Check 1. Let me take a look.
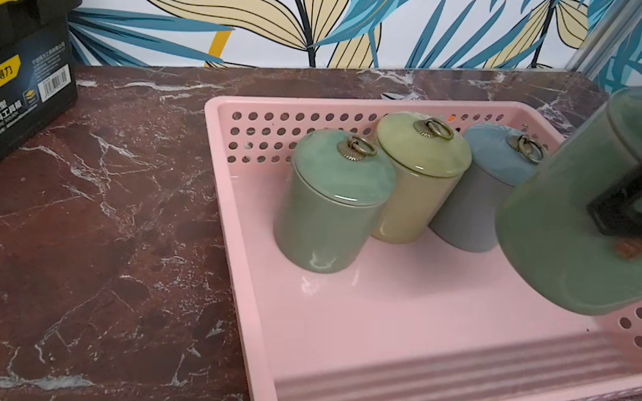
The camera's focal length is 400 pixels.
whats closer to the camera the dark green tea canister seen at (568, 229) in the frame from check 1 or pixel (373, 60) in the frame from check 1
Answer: dark green tea canister seen at (568, 229) in the frame from check 1
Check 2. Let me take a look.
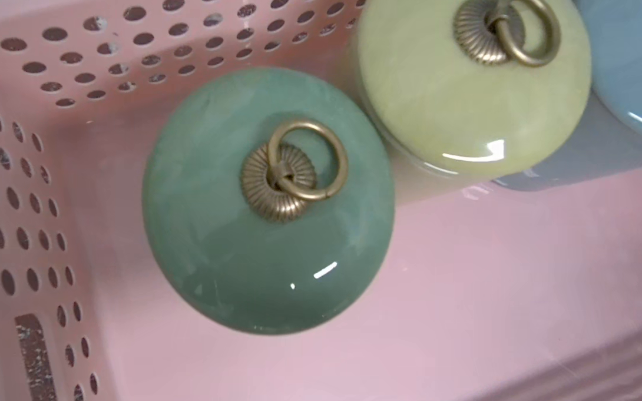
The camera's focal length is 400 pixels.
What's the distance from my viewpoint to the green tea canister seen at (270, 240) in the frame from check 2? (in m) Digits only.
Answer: 0.111
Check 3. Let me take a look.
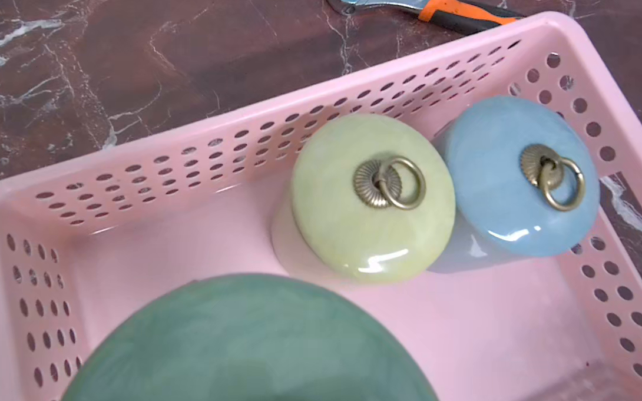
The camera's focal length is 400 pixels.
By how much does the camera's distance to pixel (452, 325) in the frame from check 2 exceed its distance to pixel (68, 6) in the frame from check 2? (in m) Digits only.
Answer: 0.102
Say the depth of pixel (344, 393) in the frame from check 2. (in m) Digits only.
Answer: 0.202
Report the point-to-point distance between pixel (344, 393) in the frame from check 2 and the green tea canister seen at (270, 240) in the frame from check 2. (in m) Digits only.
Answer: 0.123
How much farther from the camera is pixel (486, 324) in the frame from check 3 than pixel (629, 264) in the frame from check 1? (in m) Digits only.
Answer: 0.076
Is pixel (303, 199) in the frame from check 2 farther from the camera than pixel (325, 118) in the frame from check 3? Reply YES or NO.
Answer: NO
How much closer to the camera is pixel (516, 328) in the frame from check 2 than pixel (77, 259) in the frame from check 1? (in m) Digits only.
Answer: 0.053
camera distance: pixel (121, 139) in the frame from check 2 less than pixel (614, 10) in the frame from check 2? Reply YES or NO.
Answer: NO
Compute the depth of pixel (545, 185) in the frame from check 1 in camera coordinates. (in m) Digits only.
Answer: 0.237
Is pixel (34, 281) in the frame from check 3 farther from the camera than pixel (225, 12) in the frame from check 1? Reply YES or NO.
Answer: NO
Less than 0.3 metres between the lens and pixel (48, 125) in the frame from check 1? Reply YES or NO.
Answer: NO
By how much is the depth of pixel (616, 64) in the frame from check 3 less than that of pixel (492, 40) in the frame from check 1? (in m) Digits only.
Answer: 0.345
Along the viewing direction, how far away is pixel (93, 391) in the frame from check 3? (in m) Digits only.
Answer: 0.059
